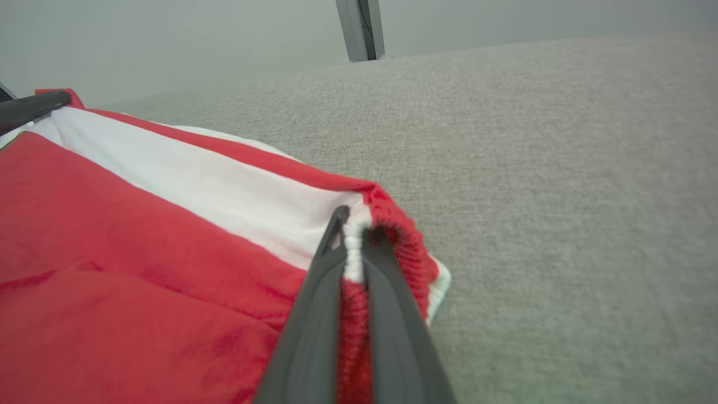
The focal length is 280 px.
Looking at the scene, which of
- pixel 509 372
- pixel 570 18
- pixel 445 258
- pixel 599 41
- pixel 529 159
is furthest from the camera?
pixel 570 18

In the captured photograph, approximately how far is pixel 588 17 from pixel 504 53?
37.5 cm

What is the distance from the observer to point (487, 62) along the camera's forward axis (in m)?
0.191

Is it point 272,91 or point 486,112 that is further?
point 272,91

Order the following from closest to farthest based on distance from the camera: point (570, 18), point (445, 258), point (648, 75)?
point (445, 258) < point (648, 75) < point (570, 18)

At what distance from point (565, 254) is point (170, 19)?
698 mm

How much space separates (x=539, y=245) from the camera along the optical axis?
0.299ft

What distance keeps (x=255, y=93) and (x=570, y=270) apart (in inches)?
9.40

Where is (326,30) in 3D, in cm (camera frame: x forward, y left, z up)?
(48.8, 5.6, 30.0)

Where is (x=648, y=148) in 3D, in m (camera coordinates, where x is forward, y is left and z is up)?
(0.109, -0.122, 0.021)

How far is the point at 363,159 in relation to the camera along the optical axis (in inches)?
5.45

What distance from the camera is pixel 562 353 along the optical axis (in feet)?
0.232

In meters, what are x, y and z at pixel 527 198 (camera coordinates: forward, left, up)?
(0.104, -0.065, 0.000)

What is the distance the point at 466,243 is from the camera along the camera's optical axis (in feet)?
0.318

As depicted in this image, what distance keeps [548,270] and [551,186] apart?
0.038 metres

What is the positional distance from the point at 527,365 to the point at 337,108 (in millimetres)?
161

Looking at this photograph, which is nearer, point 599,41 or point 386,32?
point 599,41

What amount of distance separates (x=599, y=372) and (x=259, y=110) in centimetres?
22.1

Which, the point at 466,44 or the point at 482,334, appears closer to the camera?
the point at 482,334

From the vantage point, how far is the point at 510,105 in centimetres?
14.7

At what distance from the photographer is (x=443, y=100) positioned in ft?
0.538

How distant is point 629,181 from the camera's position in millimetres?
101

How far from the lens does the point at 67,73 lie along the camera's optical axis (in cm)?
63.1
